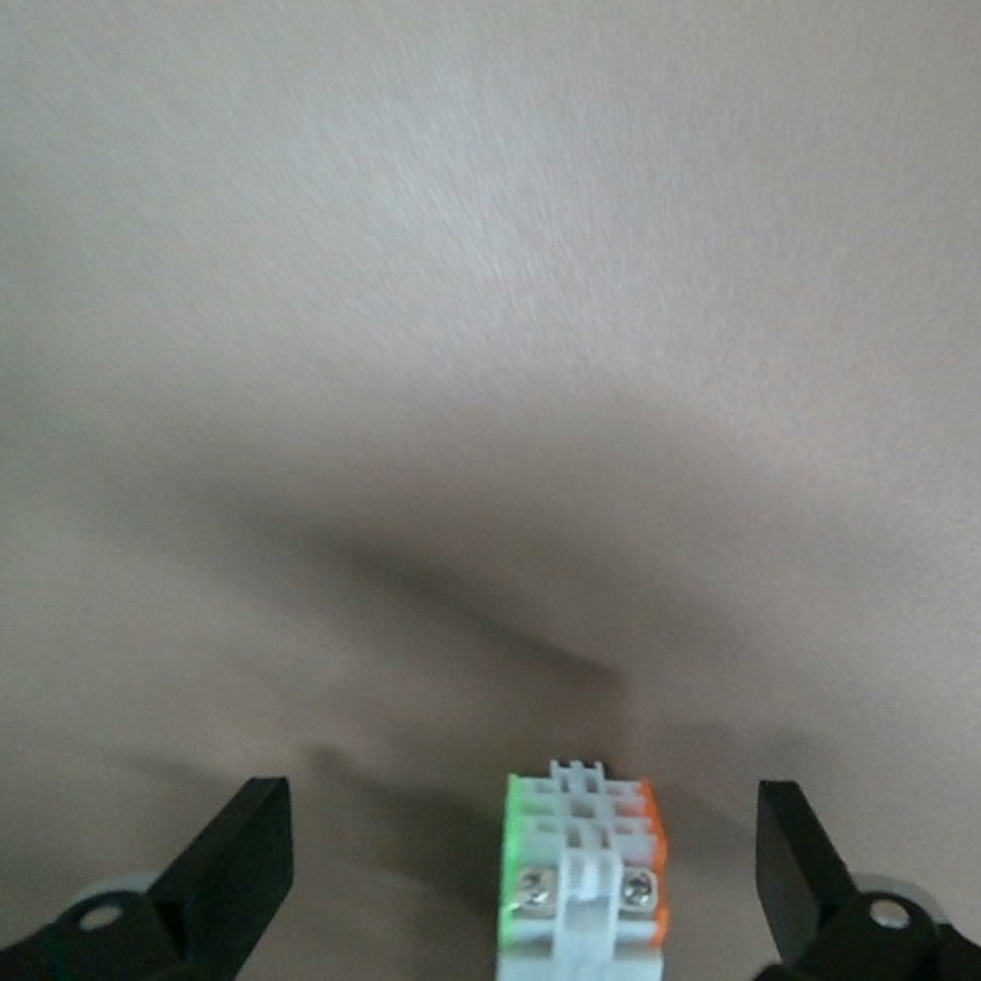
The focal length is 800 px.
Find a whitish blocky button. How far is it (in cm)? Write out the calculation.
Pixel: (583, 892)
Endpoints: (501, 870), (665, 870)
Apparent span = 665 - 501 = 164 px
Physical span ~ 3.3 cm
Depth = focal length * physical span / apparent span = 800 * 3.3 / 164 = 16.1 cm
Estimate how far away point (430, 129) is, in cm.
14.7
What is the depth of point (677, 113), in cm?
15.0
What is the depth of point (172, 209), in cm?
14.6
